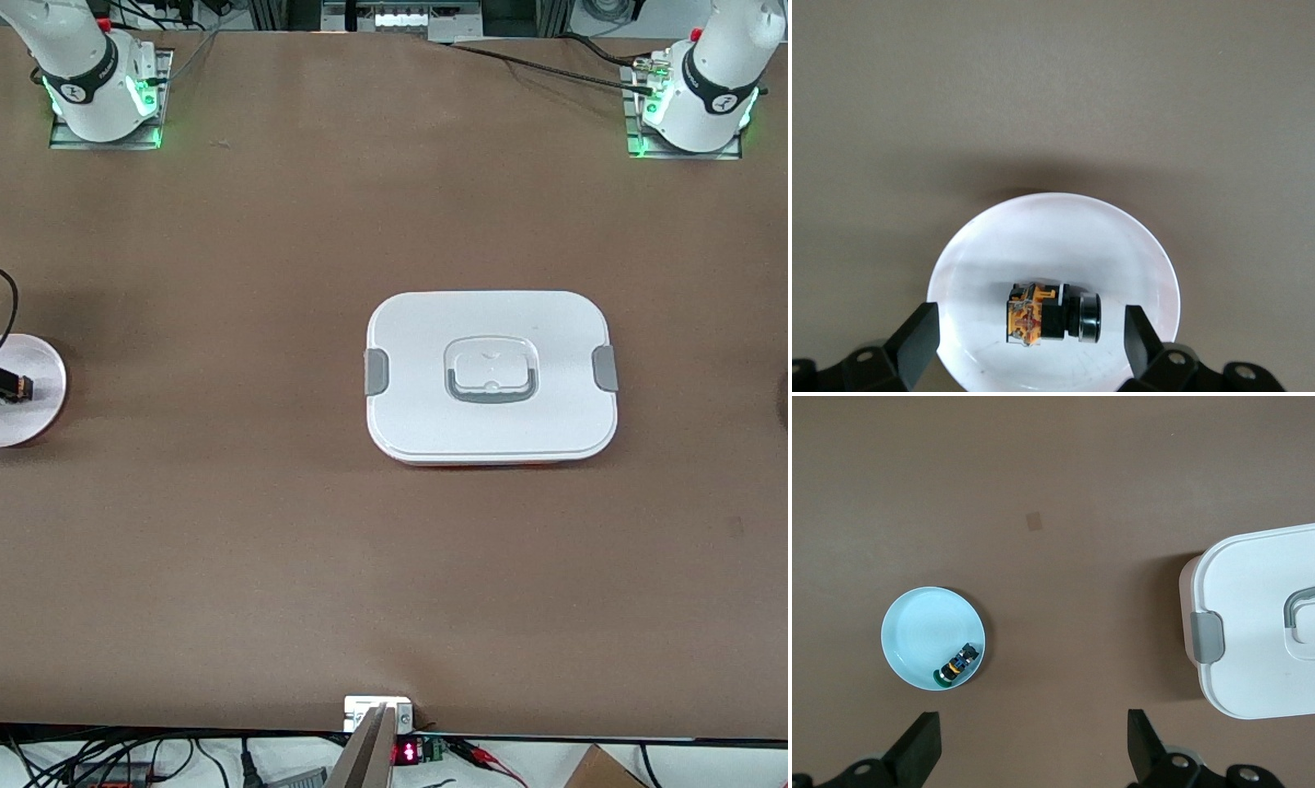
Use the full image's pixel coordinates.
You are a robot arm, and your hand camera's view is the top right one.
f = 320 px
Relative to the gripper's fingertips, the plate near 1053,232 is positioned 10mm right, 25mm up and 74mm forward.
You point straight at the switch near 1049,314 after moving 7mm right and 27mm down.
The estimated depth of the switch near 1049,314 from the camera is 217mm.
